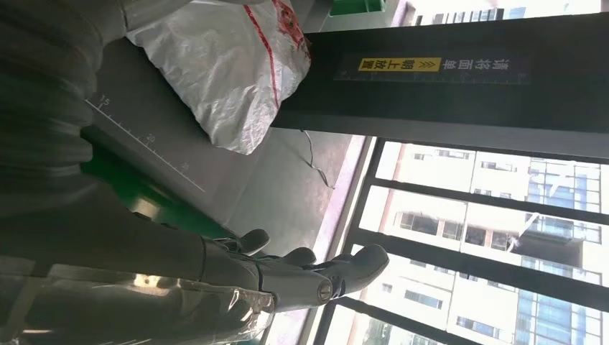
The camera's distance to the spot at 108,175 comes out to 25.9 cm.
